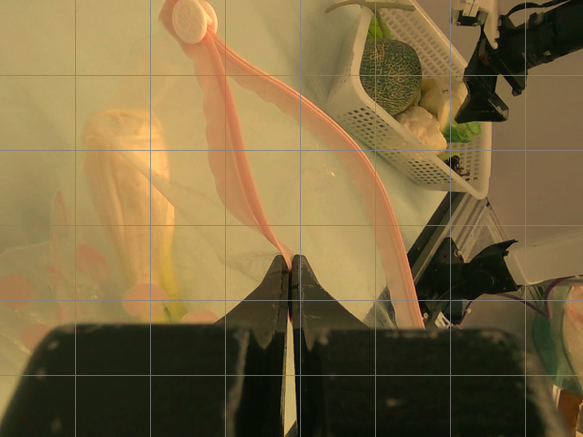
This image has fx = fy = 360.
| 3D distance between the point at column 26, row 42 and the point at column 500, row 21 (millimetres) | 539 |
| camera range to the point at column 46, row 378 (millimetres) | 31 |
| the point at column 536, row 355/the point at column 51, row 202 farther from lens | point at column 536, row 355 |
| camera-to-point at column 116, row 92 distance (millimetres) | 375 |
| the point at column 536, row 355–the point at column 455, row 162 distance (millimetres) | 570 |
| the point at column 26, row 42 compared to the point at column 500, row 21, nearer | point at column 26, row 42 |
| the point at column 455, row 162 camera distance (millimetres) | 623 |
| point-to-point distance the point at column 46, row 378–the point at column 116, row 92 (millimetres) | 411 |
